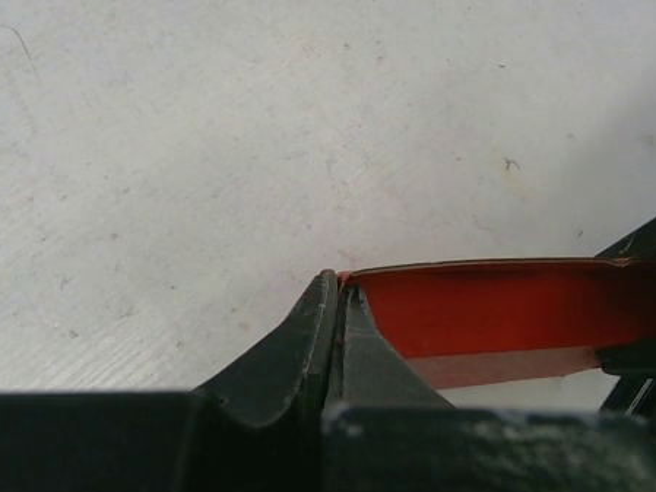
- Find the depth of the spot at pixel (403, 199). Tell me briefly.
- The depth is 26.4 cm.
- Is it the spot at pixel (235, 94) or the spot at pixel (569, 342) that's farther from the camera? Tell me briefly.
- The spot at pixel (235, 94), it's more distant.
- Need depth of the spot at pixel (221, 311) from the camera. Tell me briefly.
- The depth is 22.7 cm.
- Give me the range from the camera to the spot at pixel (76, 212). Tell me briefly.
- Looks like 22.7 cm.
- Distance between the spot at pixel (323, 107) and the spot at pixel (235, 94) please
Tell me briefly.
- About 4.1 cm, straight-line.
- Which is closer to where the photo was taken from, the spot at pixel (626, 124) or the spot at pixel (323, 107)? Tell me briefly.
- The spot at pixel (323, 107).
